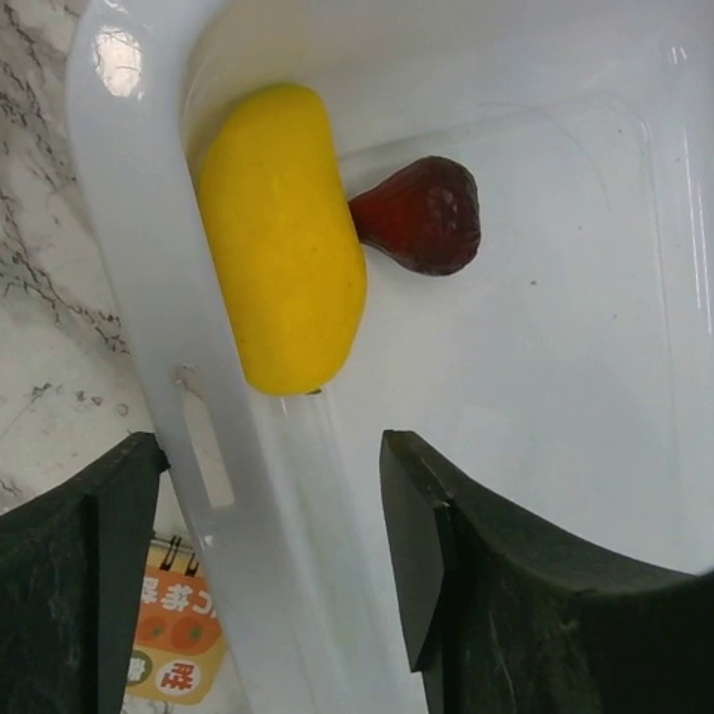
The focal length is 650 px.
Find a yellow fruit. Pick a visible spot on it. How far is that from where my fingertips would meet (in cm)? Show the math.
Where the fingertips would meet: at (271, 441), depth ≈ 14.9 cm
Yellow fruit: at (289, 261), depth ≈ 23.3 cm
Forward = object depth - fingertip depth = 23.3 - 14.9 = 8.4 cm
Right of the fingertips ≈ 0.3 cm
Down from the fingertips ≈ -5.5 cm
Total distance = sqrt(forward^2 + right^2 + down^2) = sqrt(8.4^2 + 0.3^2 + (-5.5)^2) = 10.0 cm
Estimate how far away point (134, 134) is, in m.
0.131
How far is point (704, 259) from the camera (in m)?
0.348
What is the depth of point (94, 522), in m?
0.098
